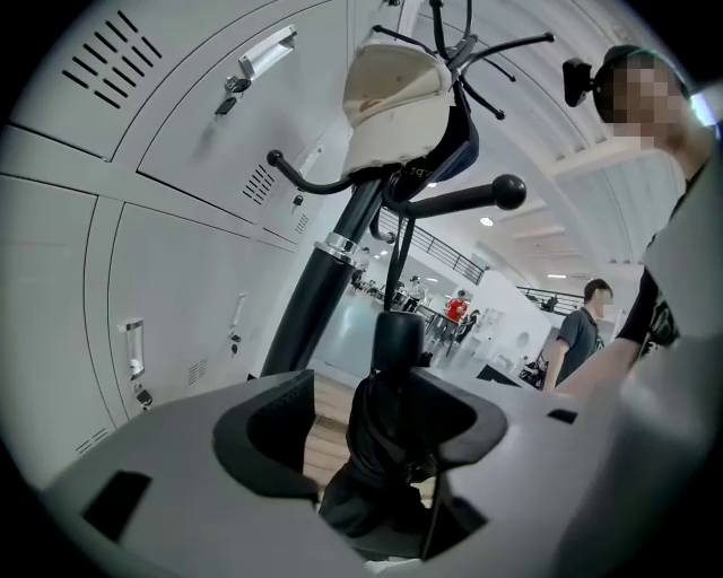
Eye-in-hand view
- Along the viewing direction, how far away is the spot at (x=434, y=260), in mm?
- 6233 mm
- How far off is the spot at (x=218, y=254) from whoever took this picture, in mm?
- 249 mm
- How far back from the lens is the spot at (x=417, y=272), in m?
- 6.226 m
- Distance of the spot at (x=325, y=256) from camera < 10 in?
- yep
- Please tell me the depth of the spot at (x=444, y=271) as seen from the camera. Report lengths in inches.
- 245.0 in
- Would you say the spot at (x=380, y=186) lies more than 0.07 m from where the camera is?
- yep
